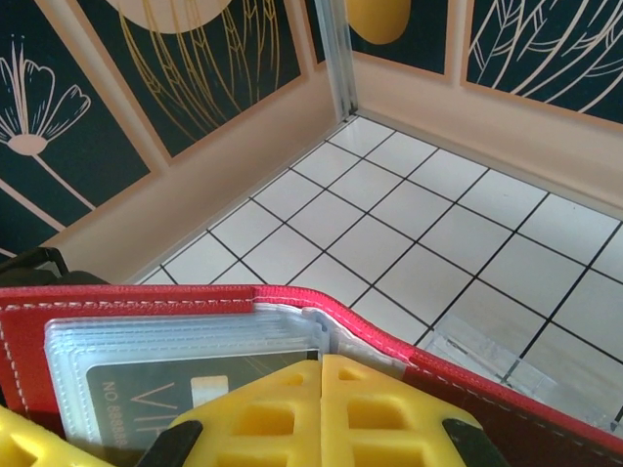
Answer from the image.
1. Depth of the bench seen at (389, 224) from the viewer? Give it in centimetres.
I'd estimate 61.7cm.
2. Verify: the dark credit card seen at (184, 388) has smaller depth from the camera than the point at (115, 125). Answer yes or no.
Yes.
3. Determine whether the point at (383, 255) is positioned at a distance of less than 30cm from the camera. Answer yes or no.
No.
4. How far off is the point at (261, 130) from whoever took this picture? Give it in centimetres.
76.7cm.
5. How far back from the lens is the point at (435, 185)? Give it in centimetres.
It's 65.1cm away.
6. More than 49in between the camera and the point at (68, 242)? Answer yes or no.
No.
